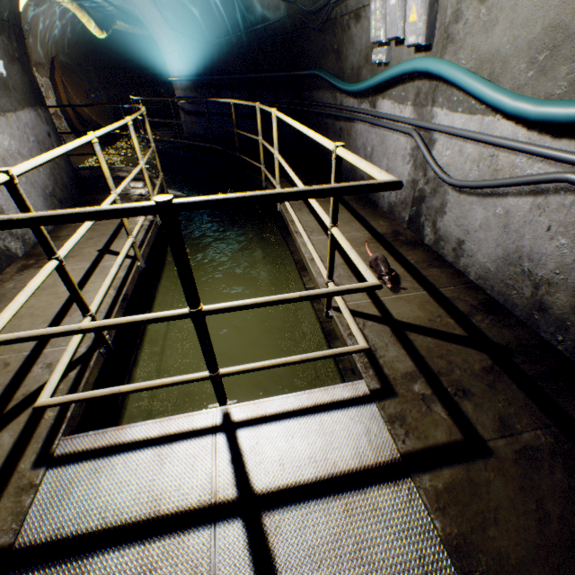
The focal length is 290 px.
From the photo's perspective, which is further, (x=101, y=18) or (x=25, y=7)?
(x=101, y=18)

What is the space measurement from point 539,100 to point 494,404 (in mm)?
1845

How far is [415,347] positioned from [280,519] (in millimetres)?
1355

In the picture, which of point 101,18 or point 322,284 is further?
point 101,18

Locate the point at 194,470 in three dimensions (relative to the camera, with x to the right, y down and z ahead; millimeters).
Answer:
(-473, 931, 1464)

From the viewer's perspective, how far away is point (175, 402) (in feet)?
9.39

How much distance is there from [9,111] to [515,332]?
577cm

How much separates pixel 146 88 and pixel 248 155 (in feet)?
48.6

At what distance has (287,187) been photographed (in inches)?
200

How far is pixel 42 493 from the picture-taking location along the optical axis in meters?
1.40

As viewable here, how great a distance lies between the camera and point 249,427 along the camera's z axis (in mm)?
1635

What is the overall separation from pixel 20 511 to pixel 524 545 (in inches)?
87.3

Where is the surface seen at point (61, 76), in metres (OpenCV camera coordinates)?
(-8.37, -7.80, 10.65)

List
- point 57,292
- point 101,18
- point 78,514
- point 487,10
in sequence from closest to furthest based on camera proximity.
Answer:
1. point 78,514
2. point 487,10
3. point 57,292
4. point 101,18

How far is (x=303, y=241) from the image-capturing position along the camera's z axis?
3.41 m

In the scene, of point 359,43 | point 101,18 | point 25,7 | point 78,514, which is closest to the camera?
point 78,514

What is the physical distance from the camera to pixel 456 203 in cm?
271

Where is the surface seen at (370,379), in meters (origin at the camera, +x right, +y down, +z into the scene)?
(0.53, 0.59, 1.84)

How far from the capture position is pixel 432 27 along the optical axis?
2578 mm

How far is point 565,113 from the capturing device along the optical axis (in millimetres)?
1581

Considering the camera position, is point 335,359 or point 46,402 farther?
point 335,359

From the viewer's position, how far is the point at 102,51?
1414cm

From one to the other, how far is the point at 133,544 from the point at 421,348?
192 centimetres
